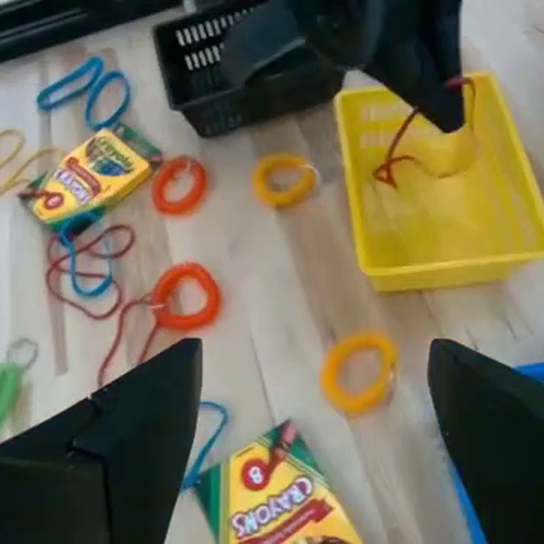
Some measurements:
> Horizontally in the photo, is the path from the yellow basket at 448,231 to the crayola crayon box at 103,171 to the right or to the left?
left
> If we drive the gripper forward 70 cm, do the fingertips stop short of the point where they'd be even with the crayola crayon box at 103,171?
no
